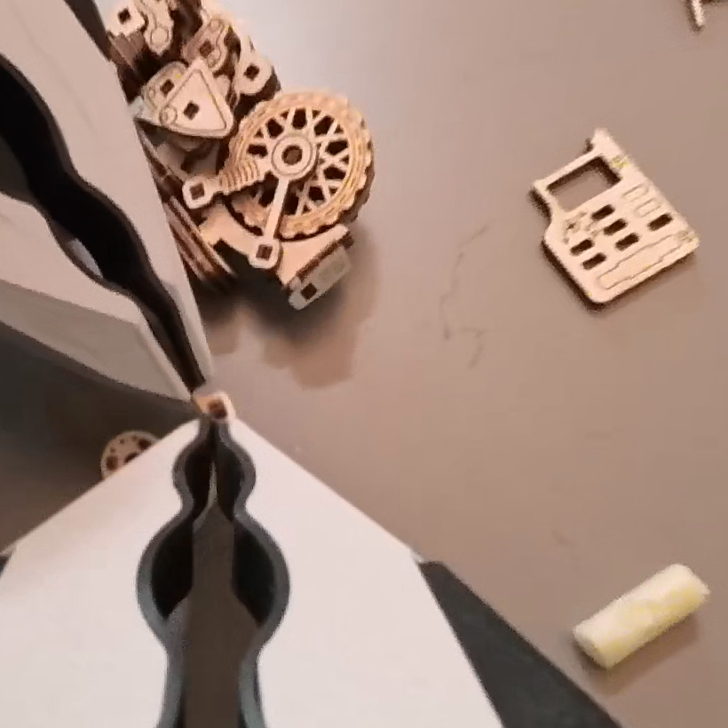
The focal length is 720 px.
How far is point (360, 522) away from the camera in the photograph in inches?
4.01

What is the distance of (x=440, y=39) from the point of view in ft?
0.70

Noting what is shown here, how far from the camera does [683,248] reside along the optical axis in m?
0.19

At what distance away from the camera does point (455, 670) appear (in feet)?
0.26

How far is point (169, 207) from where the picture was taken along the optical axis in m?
0.17

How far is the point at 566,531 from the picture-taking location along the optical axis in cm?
16.7

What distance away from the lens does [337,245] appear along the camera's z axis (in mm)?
165
